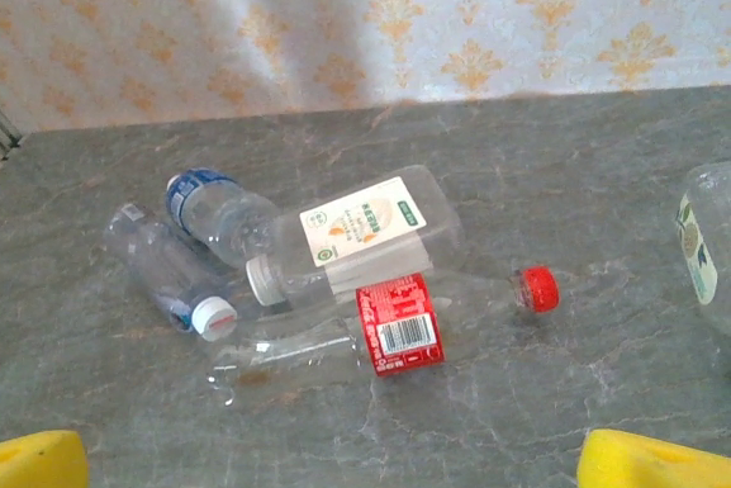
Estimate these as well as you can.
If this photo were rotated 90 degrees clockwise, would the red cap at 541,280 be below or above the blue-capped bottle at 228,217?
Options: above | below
below
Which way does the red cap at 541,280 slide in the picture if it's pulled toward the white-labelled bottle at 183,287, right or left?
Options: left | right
left
